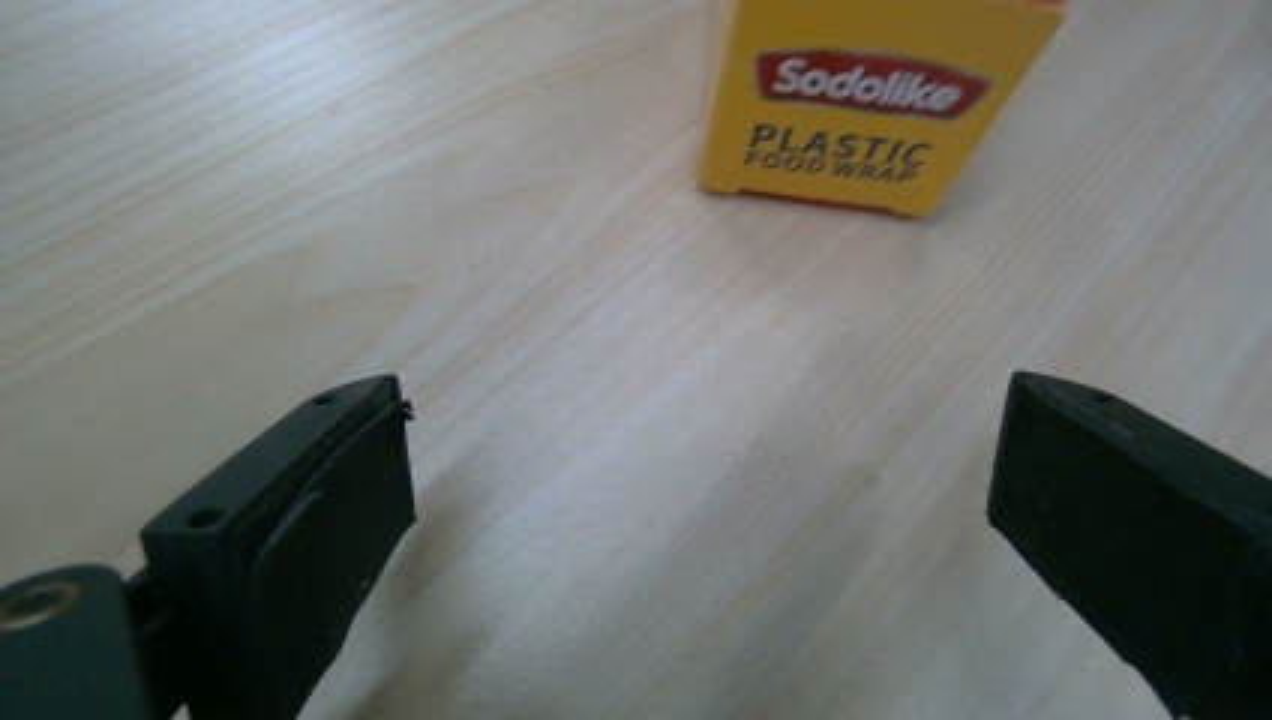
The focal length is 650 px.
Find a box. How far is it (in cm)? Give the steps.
Position in the image: (862, 85)
Endpoints: (709, 108), (1000, 108)
Apparent size = 1000 - 709 = 291 px
Real size ≈ 5.5 cm
Distance = focal length × real size / apparent size = 650 × 5.5 / 291 = 12.3 cm
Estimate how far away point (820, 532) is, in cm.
11.8
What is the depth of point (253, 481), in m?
0.064
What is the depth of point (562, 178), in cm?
14.7
